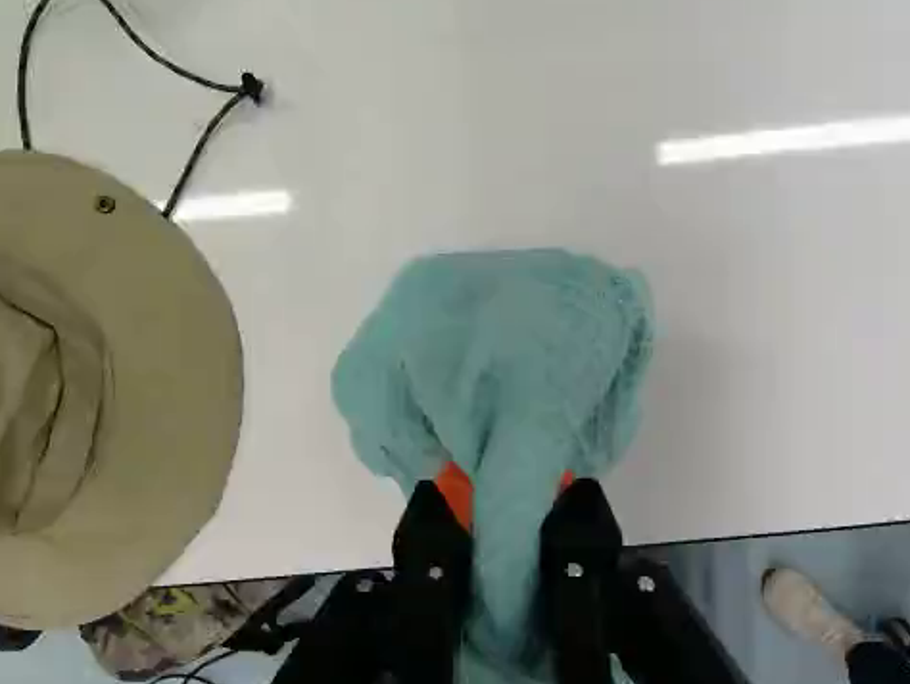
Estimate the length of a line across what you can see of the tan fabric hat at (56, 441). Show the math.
Real size ≈ 31.5 cm
Edges: (56, 156), (56, 627)
Size in the image = 627 − 156 = 471 px
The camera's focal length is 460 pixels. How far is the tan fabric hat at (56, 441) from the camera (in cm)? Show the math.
Depth = focal length × real size / size in the image = 460 × 31.5 / 471 = 30.8 cm
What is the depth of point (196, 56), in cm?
30.6
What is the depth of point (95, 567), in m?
0.28
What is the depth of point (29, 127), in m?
0.32
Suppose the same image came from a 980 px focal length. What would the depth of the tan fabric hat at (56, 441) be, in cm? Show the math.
Depth = focal length × real size / size in the image = 980 × 31.5 / 471 = 65.5 cm
